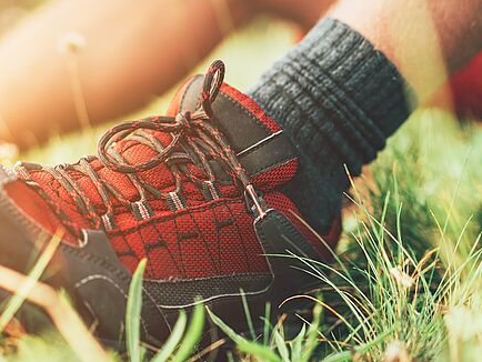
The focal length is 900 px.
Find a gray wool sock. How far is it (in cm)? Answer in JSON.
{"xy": [333, 111], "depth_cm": 54.3}
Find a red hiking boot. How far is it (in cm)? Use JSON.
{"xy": [137, 214], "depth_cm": 49.5}
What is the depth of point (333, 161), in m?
0.55
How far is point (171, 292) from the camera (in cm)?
47.8
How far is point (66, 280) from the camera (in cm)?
45.3
